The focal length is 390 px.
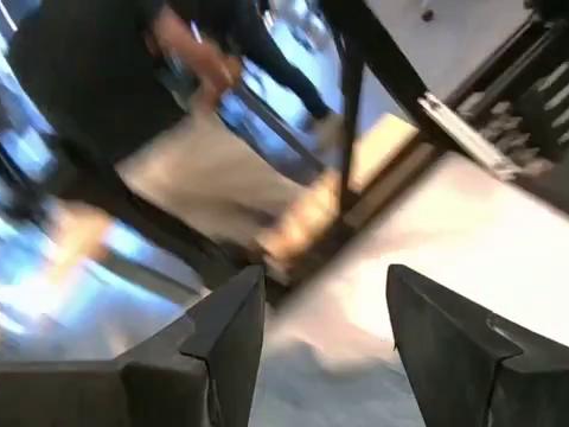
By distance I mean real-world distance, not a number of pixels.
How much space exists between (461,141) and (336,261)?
26.0 centimetres

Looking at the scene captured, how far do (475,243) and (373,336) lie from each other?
178 mm

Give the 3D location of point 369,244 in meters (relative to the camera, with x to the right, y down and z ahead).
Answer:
(0.133, 0.049, 0.598)

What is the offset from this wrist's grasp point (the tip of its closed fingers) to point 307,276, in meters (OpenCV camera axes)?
(0.028, 0.087, 0.536)

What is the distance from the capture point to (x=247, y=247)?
599 millimetres

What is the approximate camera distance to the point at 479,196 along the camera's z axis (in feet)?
1.670

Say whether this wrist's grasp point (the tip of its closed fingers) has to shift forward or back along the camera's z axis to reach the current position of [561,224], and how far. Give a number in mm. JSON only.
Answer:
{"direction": "forward", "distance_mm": 311}

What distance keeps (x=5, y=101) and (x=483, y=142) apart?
559mm

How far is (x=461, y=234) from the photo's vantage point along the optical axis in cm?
49.8

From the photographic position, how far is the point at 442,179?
0.565 metres

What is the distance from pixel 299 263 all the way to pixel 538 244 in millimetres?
345

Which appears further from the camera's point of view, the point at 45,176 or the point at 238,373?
the point at 45,176

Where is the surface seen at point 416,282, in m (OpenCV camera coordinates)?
(0.031, 0.016, 0.090)

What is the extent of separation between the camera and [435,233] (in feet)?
1.727

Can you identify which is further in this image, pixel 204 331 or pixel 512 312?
pixel 512 312

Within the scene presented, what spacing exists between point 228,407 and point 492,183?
52.7 cm

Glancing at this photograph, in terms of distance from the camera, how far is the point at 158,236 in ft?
1.691

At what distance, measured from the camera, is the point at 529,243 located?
43.3 centimetres

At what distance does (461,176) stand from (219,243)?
36.3cm

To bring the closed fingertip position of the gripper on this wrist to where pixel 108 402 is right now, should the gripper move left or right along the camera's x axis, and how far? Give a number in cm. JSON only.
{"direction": "left", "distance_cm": 2.8}

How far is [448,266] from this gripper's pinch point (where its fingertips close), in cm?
43.1

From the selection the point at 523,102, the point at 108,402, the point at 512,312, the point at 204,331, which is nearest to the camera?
the point at 108,402

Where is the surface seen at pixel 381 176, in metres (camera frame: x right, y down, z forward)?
(0.160, -0.061, 0.633)

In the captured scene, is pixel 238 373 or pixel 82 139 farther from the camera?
pixel 82 139

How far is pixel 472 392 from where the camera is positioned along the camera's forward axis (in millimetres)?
64

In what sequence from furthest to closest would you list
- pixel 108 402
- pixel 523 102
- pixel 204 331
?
1. pixel 523 102
2. pixel 204 331
3. pixel 108 402

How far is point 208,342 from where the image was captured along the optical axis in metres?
0.063
